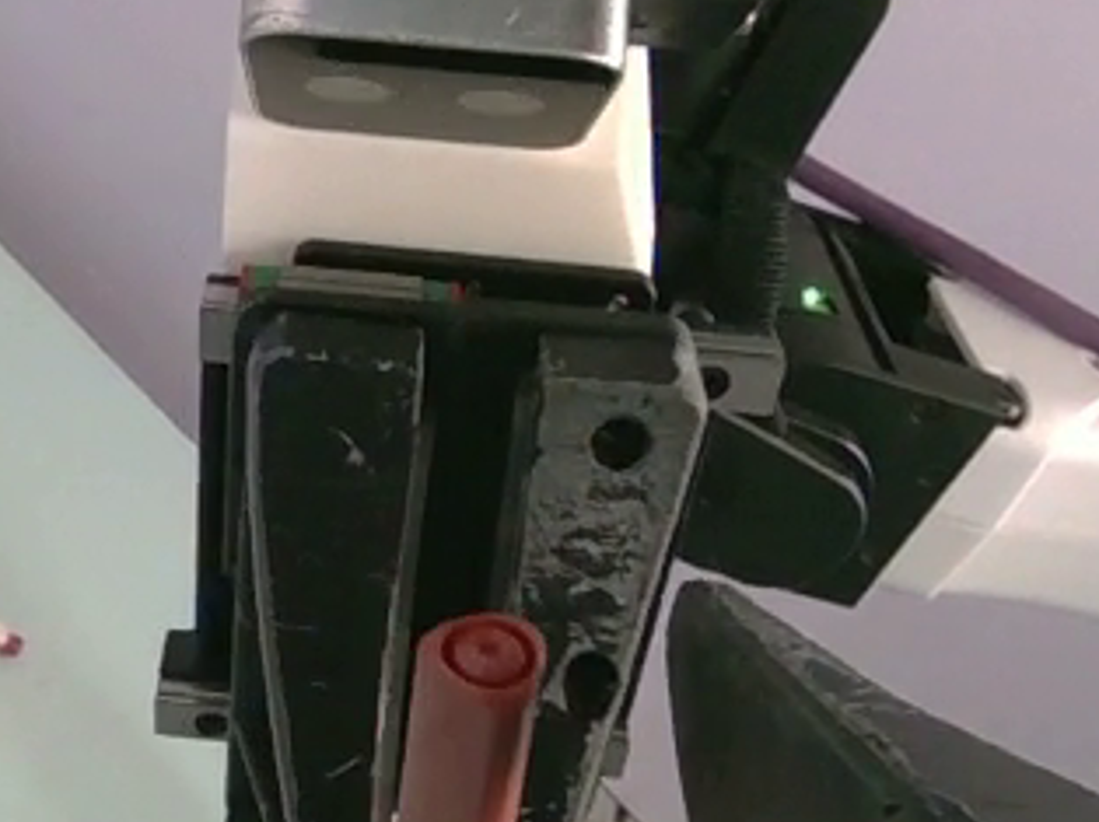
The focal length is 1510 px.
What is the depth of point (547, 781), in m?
0.20
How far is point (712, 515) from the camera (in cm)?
28.1
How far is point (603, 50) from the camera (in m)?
0.16
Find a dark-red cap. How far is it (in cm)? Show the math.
Pixel: (474, 725)
Opposite edges: (406, 742), (523, 762)
Apparent size = √((523 - 406)² + (762 - 742)²) = 119 px
Real size ≈ 1.2 cm
Depth = focal length · real size / apparent size = 1510 · 1.2 / 119 = 15.2 cm
